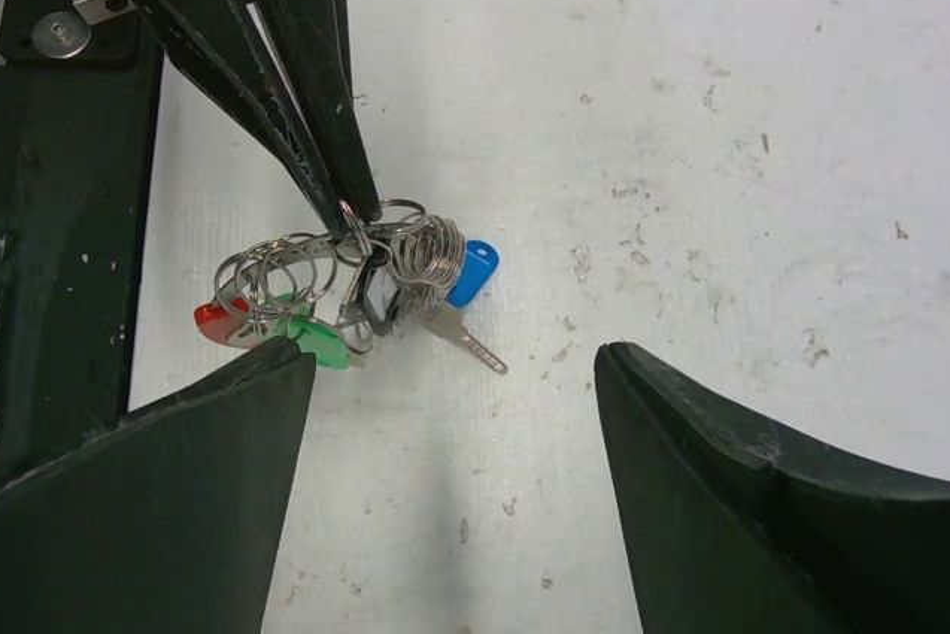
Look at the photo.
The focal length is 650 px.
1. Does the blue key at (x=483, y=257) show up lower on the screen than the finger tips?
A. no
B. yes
A
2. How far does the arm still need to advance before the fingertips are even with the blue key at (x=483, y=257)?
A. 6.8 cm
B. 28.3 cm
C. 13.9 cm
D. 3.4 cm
C
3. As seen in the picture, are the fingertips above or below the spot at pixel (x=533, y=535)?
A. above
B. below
A
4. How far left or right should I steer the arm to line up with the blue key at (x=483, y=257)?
right by 1.4 cm
